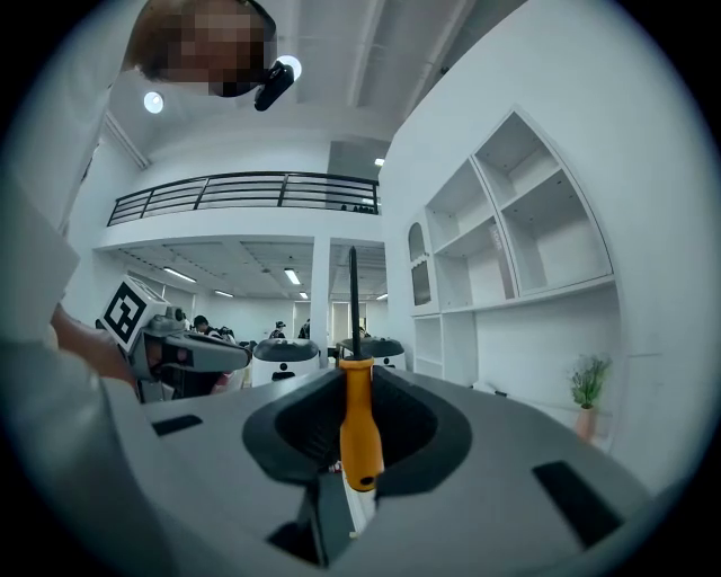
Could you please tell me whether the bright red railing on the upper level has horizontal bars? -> It has horizontal bars, but it's black.
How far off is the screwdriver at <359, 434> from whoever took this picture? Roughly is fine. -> 0.1 meters.
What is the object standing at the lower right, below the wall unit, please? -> A green plant in a vase
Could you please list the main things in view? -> Screwdriver, gripper, wall shelves, ceiling lights, people
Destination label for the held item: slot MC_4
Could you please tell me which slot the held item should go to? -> Slot MC_4
